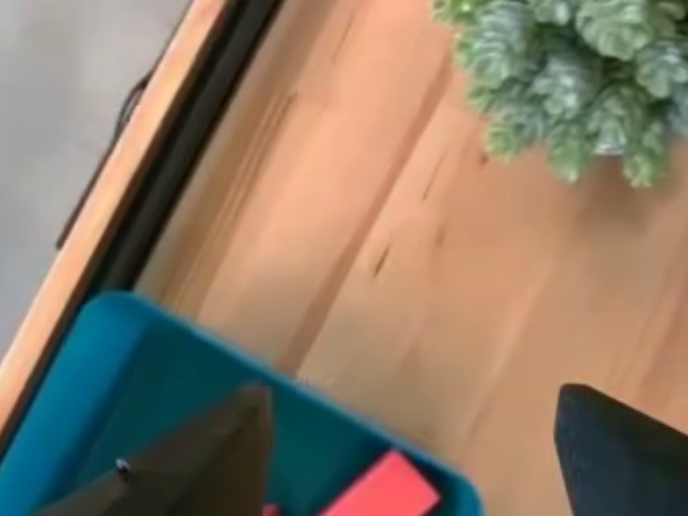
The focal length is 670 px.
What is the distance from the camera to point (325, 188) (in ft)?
1.133

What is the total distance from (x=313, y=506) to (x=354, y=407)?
53mm

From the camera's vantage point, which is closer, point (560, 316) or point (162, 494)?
point (162, 494)

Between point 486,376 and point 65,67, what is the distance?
1.231m

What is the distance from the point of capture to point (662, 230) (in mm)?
322

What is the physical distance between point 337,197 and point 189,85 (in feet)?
0.304

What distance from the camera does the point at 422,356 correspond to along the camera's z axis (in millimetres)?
328

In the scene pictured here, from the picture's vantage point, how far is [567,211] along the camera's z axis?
0.329 metres

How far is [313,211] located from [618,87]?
0.532 ft

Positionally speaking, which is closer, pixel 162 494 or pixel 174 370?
pixel 162 494

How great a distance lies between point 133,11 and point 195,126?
1.095 m

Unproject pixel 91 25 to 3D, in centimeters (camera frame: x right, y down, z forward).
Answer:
(-47.9, -44.0, 131.6)

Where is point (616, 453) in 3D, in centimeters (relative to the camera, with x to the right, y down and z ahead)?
(3.5, 2.5, 8.3)

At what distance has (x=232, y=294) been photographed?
34.4cm

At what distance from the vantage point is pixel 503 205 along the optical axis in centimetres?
33.3

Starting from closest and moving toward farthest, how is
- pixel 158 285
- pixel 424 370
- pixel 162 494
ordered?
1. pixel 162 494
2. pixel 424 370
3. pixel 158 285

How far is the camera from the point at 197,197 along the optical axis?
353mm

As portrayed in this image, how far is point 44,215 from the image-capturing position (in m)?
1.277

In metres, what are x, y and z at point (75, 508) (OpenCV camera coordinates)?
(-0.027, 0.025, 0.065)

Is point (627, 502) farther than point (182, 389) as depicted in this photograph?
No

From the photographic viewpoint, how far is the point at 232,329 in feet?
1.121

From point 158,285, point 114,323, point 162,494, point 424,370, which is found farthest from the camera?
point 158,285

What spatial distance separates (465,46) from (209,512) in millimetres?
213
